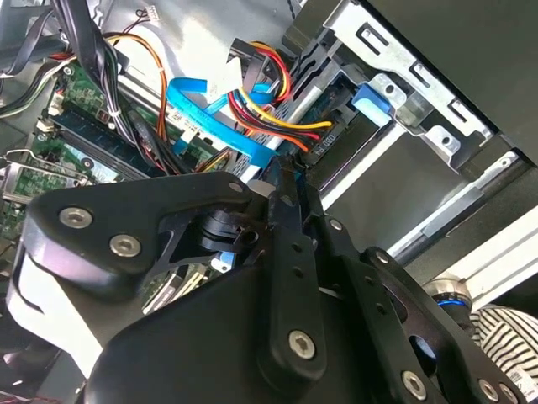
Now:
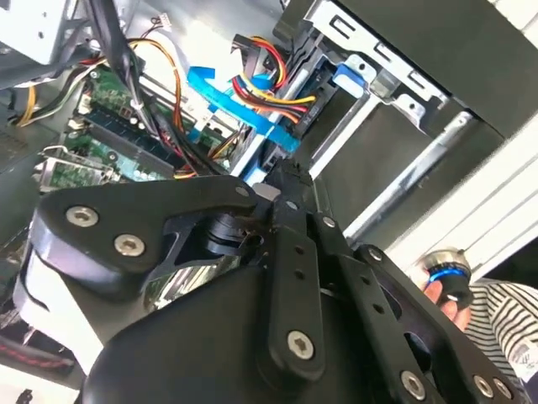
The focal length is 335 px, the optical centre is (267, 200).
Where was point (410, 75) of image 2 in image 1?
[451, 104]
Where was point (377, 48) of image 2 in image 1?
[413, 68]
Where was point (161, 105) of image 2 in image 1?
[145, 109]
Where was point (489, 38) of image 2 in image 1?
out of view
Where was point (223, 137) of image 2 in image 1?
[214, 149]
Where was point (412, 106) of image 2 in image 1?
[445, 140]
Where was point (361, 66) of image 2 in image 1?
[389, 89]
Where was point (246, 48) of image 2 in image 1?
[248, 57]
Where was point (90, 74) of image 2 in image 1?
[63, 70]
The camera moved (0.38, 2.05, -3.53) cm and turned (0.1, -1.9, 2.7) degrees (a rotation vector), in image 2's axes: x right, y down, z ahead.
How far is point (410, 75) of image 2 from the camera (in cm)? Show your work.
In image 1: (451, 104)
Lens distortion: small
With the camera's turn undone = (451, 104) rotated by (-0.1, 1.9, -2.7) degrees = (461, 94)
Parallax in x = 461 - 410 = 51 px
Pixels from centre = 461 - 267 = 194 px
Depth = (focal length × move right - pixels from centre × move ahead) / parallax = (335 × 0.38 - 194 × (-3.53)) / 51 = (127.3 - (-684.82)) / 51 = 812.12 / 51 = 15.9 cm
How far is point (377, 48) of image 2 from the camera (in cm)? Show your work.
In image 1: (413, 68)
Lens distortion: small
With the camera's turn undone = (413, 68) rotated by (-0.1, 1.9, -2.7) degrees = (420, 60)
Parallax in x = 420 - 377 = 43 px
Pixels from centre = 420 - 267 = 153 px
Depth = (focal length × move right - pixels from centre × move ahead) / parallax = (335 × 0.38 - 153 × (-3.53)) / 43 = (127.3 - (-540.09)) / 43 = 667.39 / 43 = 15.5 cm
